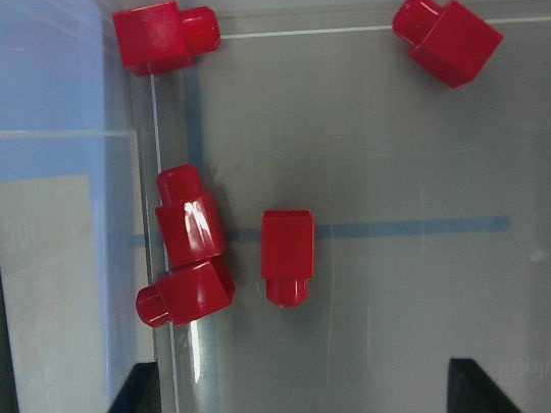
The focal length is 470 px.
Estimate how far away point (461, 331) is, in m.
0.32
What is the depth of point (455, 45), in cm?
26.7
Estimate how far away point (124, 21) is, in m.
0.27
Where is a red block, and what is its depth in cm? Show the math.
Position in the image: (452, 42)
Edges: (402, 7), (483, 65)
Size in the image = √((483 - 402)² + (65 - 7)²) = 100 px
True size ≈ 5.7 cm
Distance = focal length · true size / size in the image = 470 · 5.7 / 100 = 26.8 cm
